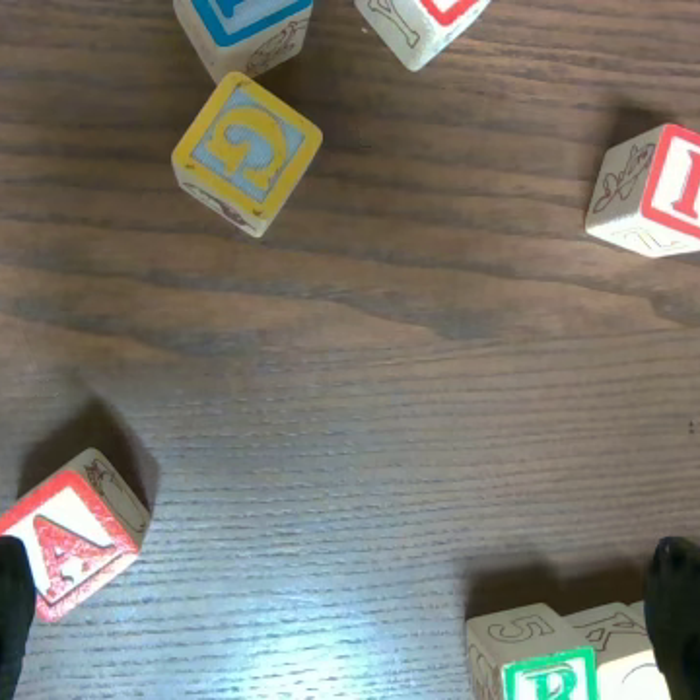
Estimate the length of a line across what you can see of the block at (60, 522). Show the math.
Actual size ≈ 3.1 cm
Edges: (35, 488), (107, 583)
Size in the image = sqrt((107 - 35)^2 + (583 - 488)^2) = 119 px
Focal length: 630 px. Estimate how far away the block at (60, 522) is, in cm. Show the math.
Distance = focal length * actual size / size in the image = 630 * 3.1 / 119 = 16.4 cm
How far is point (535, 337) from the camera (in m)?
0.215
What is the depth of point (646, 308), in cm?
22.1
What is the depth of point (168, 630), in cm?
19.7
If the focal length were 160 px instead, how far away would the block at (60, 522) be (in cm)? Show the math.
Distance = focal length * actual size / size in the image = 160 * 3.1 / 119 = 4.2 cm
